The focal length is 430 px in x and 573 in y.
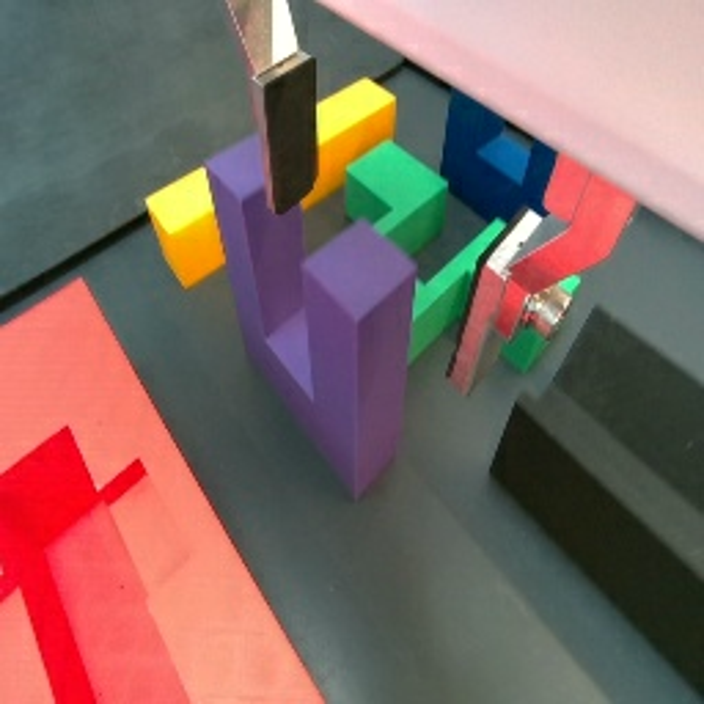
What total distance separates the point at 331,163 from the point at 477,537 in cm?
22.9

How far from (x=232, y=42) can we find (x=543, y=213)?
26.7 cm

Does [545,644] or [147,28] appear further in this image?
[147,28]

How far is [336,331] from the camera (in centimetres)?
15.6

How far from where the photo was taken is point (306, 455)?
0.23 m

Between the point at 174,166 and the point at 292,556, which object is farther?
the point at 174,166

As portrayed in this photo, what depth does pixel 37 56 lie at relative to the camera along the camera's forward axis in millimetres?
288

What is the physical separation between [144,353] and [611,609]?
0.27 m

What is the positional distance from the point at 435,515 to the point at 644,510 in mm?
87

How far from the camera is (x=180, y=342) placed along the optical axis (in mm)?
271

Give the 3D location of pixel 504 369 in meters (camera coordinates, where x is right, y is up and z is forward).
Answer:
(0.096, -0.007, 0.257)

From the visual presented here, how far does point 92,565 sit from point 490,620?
0.18 m

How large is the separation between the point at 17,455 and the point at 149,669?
0.08m

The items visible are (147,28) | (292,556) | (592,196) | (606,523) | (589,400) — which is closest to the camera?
(592,196)

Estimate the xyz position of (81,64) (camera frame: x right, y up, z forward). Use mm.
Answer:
(-186, 154, 301)

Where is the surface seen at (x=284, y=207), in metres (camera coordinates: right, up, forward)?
(-0.025, 0.047, 0.183)

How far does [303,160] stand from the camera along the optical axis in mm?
179

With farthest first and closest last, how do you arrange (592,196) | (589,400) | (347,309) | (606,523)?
(589,400), (606,523), (347,309), (592,196)

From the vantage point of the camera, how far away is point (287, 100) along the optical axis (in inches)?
6.30

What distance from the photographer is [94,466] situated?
168 mm

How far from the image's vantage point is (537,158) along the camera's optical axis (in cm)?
27.2

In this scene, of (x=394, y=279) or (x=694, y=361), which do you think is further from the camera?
(x=694, y=361)

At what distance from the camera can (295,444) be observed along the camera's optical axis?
234mm
